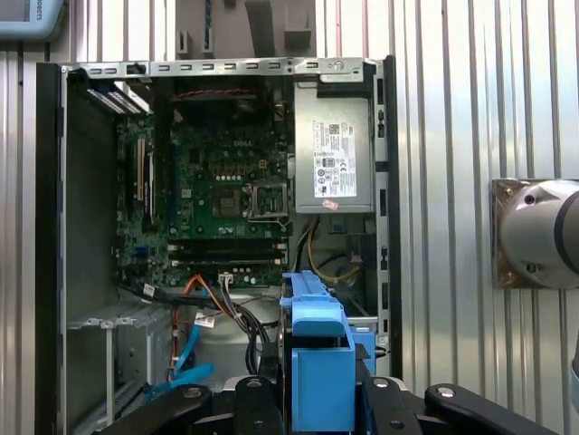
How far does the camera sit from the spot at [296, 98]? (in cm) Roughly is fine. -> 37 cm.
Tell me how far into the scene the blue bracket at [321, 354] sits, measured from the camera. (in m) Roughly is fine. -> 0.12 m.
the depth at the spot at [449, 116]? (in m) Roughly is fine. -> 0.53 m.
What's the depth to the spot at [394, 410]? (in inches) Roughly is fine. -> 4 in.
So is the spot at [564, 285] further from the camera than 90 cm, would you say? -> Nope.
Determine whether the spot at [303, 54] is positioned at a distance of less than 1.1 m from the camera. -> Yep.
